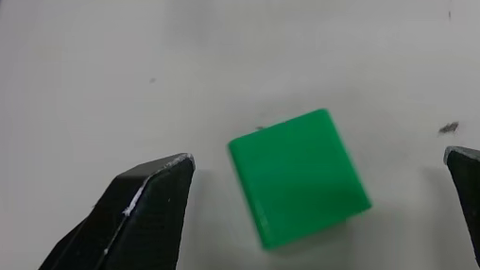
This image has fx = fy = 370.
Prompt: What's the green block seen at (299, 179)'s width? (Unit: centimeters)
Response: 2.8 cm.

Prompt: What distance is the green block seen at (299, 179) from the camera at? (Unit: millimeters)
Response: 94 mm.

